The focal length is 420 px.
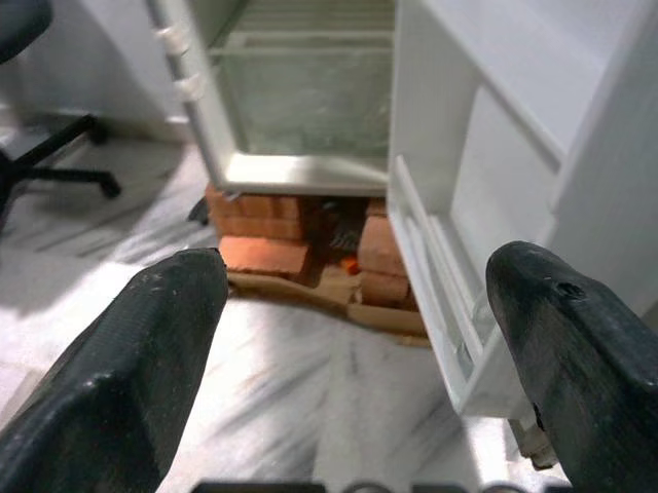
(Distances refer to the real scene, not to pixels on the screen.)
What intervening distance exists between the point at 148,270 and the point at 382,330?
2.672 ft

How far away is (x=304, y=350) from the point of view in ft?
2.804

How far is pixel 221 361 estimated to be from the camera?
854 mm

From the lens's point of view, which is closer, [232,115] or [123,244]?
[232,115]

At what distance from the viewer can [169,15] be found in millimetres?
611

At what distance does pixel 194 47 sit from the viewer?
67.8 centimetres

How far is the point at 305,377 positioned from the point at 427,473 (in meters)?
0.273

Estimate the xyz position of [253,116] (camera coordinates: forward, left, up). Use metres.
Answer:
(0.814, 0.154, 0.251)

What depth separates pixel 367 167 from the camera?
84.0cm

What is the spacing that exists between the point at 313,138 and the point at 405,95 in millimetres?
376

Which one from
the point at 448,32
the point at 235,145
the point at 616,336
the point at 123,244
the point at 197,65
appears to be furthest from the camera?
the point at 123,244

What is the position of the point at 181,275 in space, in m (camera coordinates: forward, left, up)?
(0.078, 0.028, -0.006)

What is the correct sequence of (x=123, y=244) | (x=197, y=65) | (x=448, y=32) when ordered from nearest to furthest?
(x=448, y=32) → (x=197, y=65) → (x=123, y=244)

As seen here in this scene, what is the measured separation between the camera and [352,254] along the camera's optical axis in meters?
0.970

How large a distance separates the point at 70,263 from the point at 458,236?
966mm

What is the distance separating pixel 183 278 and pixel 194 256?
1.4 cm

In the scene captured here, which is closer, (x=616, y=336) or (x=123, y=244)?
(x=616, y=336)

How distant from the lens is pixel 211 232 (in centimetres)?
109.4

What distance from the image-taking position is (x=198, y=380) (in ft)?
0.285

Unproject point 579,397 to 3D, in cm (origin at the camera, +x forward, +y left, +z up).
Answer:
(6.8, -4.0, -2.5)

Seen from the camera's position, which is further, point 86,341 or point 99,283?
point 99,283

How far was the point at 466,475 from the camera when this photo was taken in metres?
0.687
